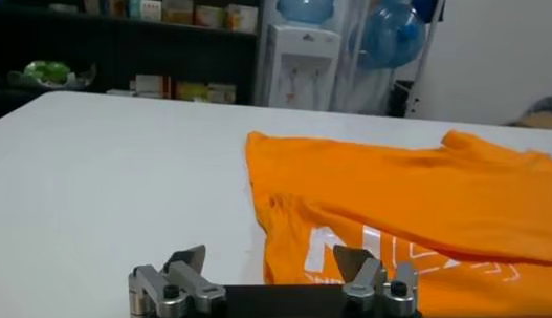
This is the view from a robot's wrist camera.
For the point at (x=363, y=33) versus the point at (x=0, y=175), the deeper object is the point at (x=363, y=33).
For the point at (x=503, y=38) versus the point at (x=344, y=209), the deeper object is the point at (x=503, y=38).
For the point at (x=255, y=58) versus the point at (x=68, y=84), the deeper object is the point at (x=255, y=58).
